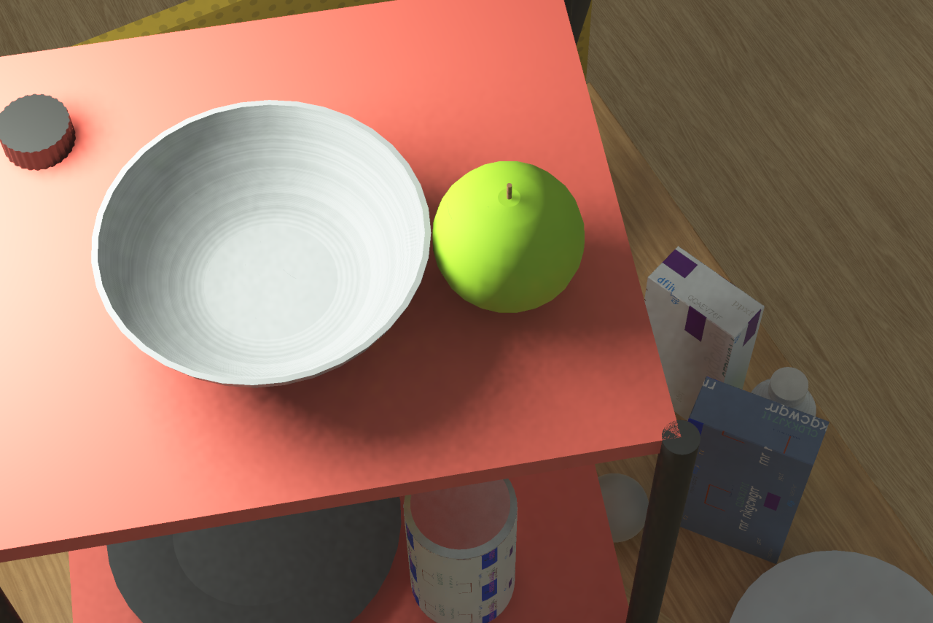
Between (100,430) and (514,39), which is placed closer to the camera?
(100,430)

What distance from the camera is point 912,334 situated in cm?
226.8

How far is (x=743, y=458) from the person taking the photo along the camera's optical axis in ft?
4.279

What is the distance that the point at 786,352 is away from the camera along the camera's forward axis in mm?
2256

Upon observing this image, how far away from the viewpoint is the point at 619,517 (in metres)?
1.400

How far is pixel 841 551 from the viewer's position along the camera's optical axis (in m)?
1.413

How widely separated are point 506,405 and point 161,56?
29.0cm

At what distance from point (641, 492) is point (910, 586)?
0.753 ft

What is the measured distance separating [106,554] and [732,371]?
0.544m

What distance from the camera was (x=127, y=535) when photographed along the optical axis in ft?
2.691

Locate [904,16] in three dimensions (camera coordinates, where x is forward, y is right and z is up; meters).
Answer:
(2.543, 0.645, 0.434)

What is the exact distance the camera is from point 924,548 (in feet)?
6.937

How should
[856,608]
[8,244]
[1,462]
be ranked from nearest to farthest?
[1,462], [8,244], [856,608]

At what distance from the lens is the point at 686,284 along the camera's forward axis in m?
1.368

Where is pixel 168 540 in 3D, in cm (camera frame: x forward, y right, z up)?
(111.5, -19.2, -14.8)

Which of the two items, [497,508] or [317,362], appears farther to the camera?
[497,508]

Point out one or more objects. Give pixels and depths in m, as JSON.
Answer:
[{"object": "ball", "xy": [623, 505], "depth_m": 1.400}, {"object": "box", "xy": [748, 468], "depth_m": 1.314}]

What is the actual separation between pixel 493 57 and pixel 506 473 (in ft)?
0.818
